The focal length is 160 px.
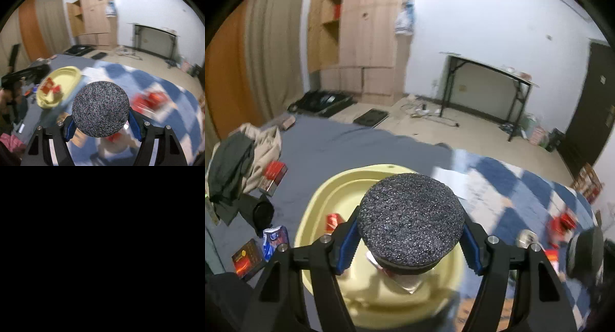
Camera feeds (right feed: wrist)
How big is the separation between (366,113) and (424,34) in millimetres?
1225

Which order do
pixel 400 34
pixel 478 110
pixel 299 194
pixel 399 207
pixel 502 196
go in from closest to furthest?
pixel 399 207, pixel 299 194, pixel 502 196, pixel 400 34, pixel 478 110

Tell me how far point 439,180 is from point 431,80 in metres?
1.833

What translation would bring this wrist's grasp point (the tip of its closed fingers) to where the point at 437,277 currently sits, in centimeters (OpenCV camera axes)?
(4.3, 12.3, 5.1)

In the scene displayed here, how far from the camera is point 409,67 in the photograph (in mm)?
1713

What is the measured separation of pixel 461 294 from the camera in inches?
7.02

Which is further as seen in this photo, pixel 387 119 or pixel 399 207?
pixel 387 119

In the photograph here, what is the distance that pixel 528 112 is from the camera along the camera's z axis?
151.6 centimetres

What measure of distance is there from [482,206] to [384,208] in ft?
0.877

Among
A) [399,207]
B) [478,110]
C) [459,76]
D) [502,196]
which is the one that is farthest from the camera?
[478,110]

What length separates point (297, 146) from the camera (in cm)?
36.8

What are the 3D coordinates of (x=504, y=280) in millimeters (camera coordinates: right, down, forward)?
(39, 45, 42)

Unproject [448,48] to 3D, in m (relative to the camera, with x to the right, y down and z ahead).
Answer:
(0.470, -1.402, 1.408)

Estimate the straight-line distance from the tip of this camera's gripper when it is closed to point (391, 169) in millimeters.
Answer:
178

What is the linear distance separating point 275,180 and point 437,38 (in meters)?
2.006

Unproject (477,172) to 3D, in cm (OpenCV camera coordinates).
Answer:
(16.8, 1.1, 35.1)

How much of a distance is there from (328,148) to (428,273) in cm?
36.7

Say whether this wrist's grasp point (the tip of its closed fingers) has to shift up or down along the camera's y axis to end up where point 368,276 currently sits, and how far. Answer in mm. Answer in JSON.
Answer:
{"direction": "down", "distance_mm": 131}

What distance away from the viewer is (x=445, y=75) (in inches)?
64.86

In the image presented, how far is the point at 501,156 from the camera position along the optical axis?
1.245 m

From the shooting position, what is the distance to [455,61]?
1414 mm

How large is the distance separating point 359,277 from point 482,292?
0.217m

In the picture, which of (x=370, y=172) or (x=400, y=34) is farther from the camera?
(x=400, y=34)

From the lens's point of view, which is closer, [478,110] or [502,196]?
[502,196]

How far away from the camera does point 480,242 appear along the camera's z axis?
0.070m

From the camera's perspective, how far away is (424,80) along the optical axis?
5.823 feet

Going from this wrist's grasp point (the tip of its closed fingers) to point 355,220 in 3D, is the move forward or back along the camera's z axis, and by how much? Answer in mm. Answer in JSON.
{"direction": "back", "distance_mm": 39}
